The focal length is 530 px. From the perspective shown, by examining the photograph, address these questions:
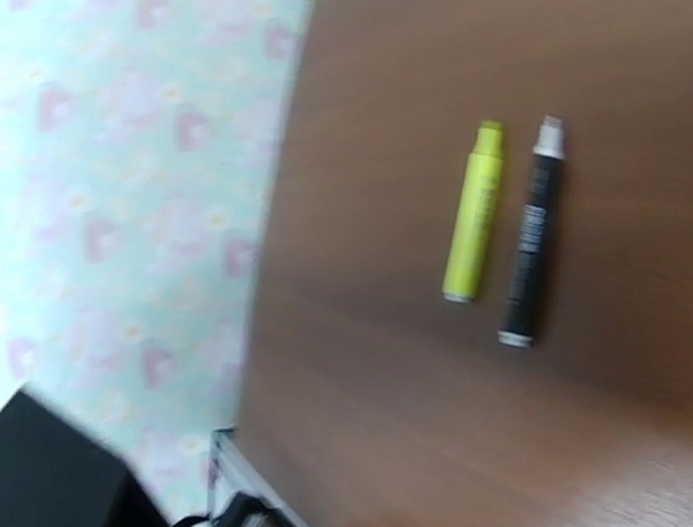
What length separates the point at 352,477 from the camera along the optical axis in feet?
1.41

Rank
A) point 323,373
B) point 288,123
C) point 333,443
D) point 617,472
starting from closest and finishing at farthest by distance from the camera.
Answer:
point 617,472, point 333,443, point 323,373, point 288,123

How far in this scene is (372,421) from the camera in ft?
1.38

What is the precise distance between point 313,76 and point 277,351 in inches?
13.03

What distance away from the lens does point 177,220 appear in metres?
0.68

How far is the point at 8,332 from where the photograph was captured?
1.875 feet

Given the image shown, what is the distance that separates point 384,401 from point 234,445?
35.3cm

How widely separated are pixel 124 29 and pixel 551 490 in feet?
2.27

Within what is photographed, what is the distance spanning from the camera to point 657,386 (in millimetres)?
221

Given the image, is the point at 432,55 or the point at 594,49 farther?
the point at 432,55

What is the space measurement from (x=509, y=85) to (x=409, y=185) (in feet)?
0.40

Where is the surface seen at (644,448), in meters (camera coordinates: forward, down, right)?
(0.219, 0.089, 0.148)

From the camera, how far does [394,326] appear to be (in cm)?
41.3

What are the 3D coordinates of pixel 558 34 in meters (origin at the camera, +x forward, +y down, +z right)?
(0.304, -0.156, 0.136)

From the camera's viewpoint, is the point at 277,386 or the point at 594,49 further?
the point at 277,386

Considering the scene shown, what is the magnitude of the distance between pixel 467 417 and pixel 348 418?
0.14 m

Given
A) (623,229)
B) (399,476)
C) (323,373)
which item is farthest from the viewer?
(323,373)

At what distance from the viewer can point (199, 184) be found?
0.68 m

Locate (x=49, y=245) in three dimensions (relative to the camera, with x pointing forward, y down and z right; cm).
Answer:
(59.2, -3.2, -37.9)

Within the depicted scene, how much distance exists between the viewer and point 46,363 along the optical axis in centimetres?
60.2

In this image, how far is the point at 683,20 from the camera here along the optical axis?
223mm

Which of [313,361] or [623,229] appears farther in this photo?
[313,361]

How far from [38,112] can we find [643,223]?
65.6 cm
